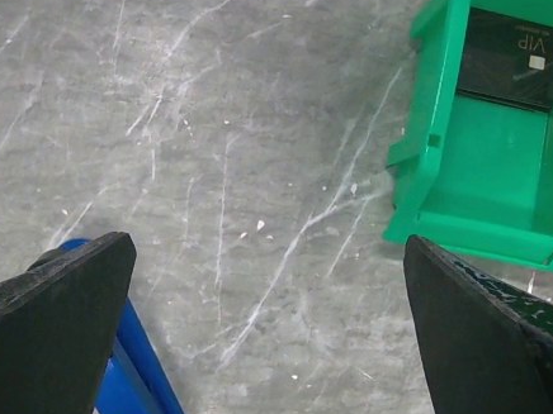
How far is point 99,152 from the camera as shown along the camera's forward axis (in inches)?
12.81

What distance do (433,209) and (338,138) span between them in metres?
0.081

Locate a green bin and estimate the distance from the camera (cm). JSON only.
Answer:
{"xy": [523, 152], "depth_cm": 34.0}

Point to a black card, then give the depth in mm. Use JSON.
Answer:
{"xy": [510, 57], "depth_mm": 332}

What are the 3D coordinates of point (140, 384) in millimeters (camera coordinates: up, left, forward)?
(-102, 79, 291)

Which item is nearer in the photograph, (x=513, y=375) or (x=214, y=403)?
(x=513, y=375)

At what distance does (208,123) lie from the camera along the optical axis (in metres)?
0.330

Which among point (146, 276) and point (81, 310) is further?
point (146, 276)

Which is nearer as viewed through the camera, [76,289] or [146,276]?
[76,289]

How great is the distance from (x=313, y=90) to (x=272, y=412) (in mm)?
215

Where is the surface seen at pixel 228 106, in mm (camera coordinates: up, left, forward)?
(67, 32, 331)

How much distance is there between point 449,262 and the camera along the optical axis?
0.125 m

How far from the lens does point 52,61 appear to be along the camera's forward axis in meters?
0.325

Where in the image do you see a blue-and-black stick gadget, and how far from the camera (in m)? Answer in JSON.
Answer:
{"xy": [136, 405], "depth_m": 0.280}

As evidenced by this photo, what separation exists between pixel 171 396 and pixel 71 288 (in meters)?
0.232

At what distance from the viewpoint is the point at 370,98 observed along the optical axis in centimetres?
33.7

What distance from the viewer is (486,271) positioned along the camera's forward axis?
340 millimetres

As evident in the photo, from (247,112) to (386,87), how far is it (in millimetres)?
97

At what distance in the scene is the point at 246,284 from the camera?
32.9 cm

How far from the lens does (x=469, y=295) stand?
10.6cm
